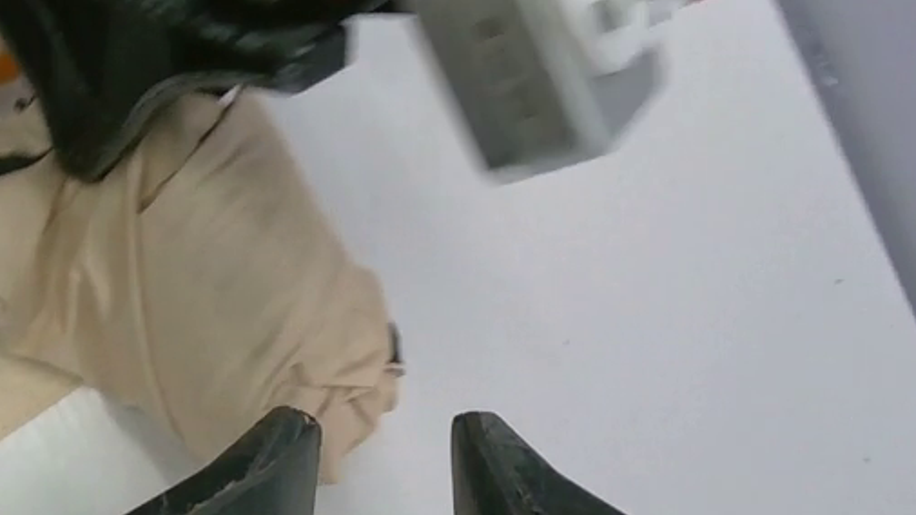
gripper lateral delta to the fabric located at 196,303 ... 5.5 cm to the left.
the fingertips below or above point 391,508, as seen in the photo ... Above.
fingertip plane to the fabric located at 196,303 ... 6.8 cm.
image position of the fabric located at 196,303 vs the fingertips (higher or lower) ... Higher.
